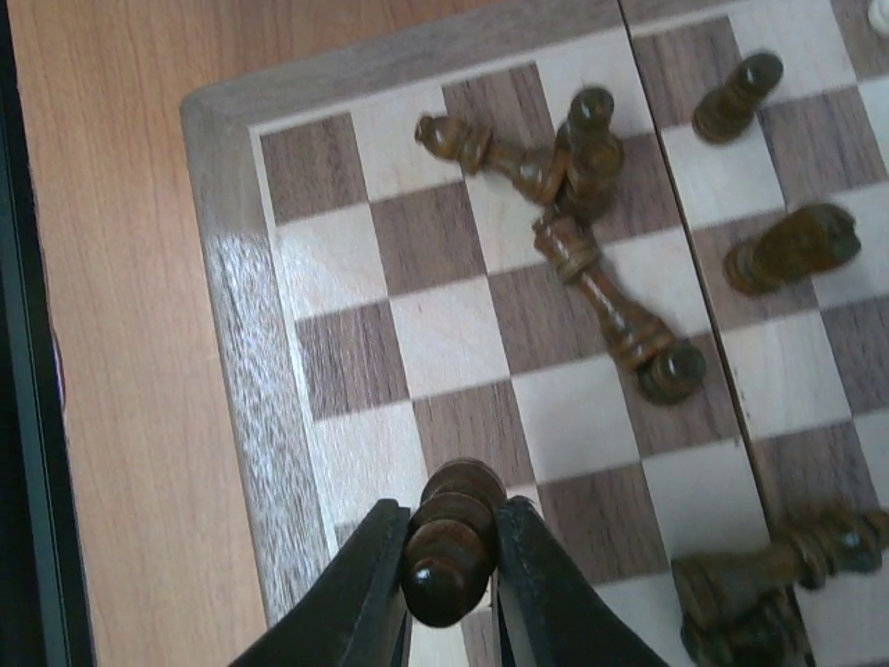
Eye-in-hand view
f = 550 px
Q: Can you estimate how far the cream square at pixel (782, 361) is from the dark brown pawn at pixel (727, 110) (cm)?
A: Approx. 7.1 cm.
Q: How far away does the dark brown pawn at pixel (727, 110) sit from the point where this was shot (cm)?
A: Approx. 14.6 cm.
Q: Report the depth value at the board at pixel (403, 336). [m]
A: Approx. 0.161 m.
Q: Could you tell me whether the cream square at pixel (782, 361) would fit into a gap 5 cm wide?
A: Yes.
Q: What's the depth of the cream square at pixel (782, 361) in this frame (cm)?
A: Approx. 15.0 cm.
